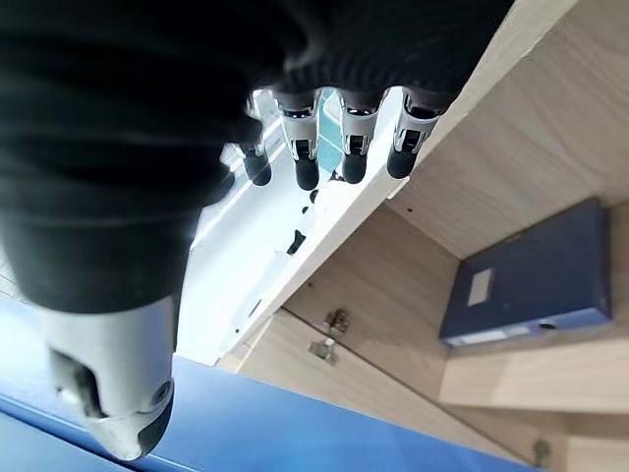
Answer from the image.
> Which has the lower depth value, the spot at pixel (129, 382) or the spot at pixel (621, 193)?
the spot at pixel (129, 382)
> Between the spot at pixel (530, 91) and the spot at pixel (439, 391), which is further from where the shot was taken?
the spot at pixel (439, 391)
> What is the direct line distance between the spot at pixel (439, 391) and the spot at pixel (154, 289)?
678mm
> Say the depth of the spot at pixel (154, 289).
66mm
